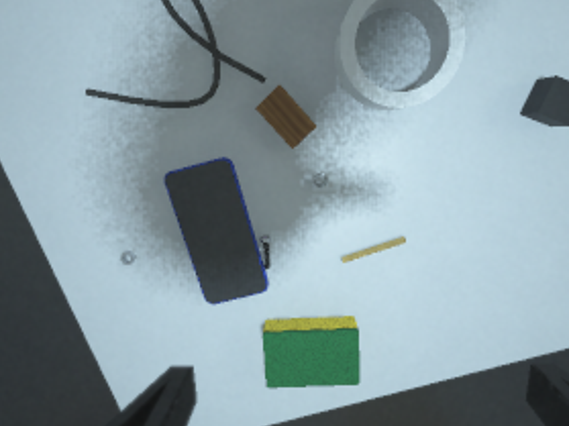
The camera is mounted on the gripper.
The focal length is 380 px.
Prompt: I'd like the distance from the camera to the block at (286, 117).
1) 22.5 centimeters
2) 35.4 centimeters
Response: 2) 35.4 centimeters

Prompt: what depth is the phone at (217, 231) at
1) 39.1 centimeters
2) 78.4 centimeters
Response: 1) 39.1 centimeters

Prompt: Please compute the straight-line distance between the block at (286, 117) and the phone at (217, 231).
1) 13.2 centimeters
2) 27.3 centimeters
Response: 1) 13.2 centimeters

